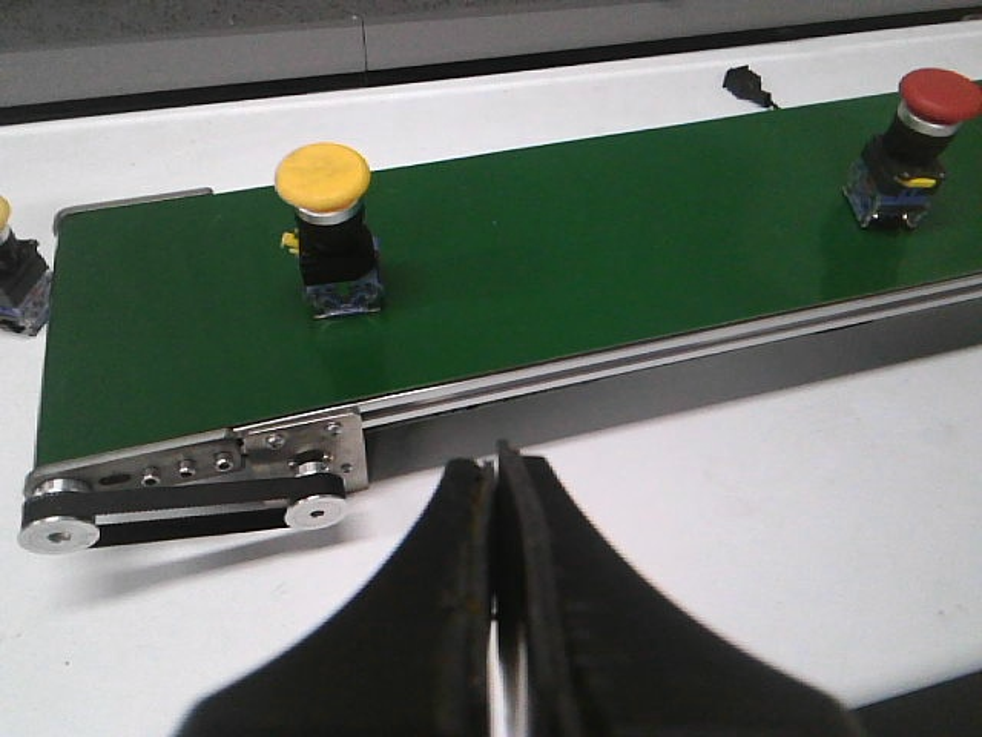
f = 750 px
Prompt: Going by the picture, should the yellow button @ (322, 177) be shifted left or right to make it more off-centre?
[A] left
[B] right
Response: A

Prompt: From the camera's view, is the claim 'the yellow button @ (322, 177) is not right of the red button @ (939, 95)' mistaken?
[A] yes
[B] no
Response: B

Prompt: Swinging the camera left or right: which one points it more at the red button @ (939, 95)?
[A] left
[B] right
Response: B

